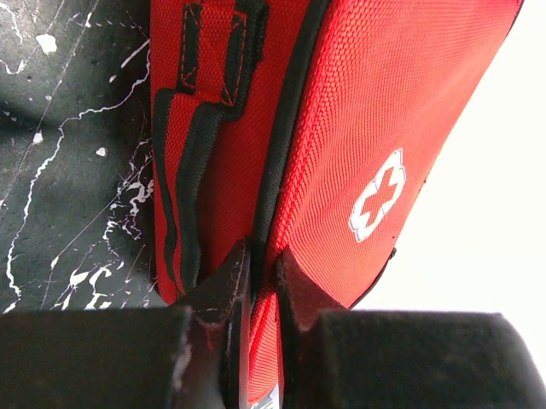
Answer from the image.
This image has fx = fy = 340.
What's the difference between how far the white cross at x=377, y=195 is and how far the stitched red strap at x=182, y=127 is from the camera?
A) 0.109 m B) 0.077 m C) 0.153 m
B) 0.077 m
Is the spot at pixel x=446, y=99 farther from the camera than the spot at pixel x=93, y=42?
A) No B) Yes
B) Yes
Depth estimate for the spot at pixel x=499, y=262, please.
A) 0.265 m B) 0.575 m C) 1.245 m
B) 0.575 m
